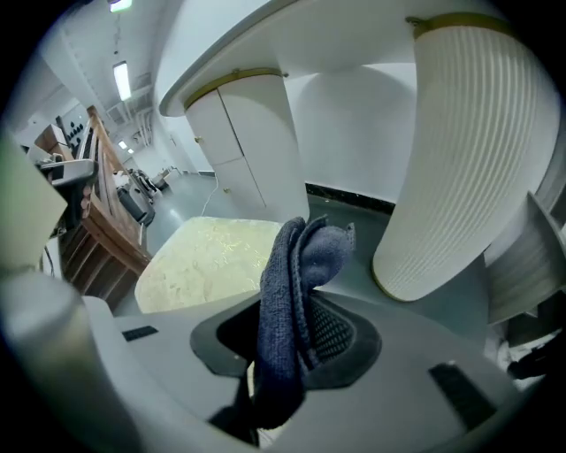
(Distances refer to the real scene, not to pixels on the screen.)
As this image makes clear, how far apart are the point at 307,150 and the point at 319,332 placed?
33.50 inches

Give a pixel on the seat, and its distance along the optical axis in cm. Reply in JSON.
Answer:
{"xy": [208, 261], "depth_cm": 18.4}

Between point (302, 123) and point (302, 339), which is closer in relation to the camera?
point (302, 339)

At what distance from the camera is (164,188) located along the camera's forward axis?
2812mm

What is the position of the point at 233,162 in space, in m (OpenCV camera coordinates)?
(-0.180, -0.213, 0.416)

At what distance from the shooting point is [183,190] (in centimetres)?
204.9

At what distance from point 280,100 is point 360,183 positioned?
56.8cm

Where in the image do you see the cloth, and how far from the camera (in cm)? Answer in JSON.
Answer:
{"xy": [301, 264], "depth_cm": 9.7}

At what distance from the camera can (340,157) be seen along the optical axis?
649 millimetres

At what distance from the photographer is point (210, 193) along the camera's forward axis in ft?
5.06

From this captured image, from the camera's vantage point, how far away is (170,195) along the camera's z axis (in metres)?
2.19

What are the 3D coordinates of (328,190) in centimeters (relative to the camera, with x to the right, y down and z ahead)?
(28.2, -22.7, 85.3)

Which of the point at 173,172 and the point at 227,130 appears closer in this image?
the point at 227,130

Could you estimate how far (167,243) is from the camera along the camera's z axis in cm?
25.2

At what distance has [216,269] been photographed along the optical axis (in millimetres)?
170

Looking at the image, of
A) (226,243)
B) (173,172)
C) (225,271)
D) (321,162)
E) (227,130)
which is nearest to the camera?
(225,271)

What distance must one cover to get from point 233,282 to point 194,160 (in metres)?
2.89

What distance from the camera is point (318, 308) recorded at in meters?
0.08

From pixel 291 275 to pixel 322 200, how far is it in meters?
0.88

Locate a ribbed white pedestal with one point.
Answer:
(459, 159)
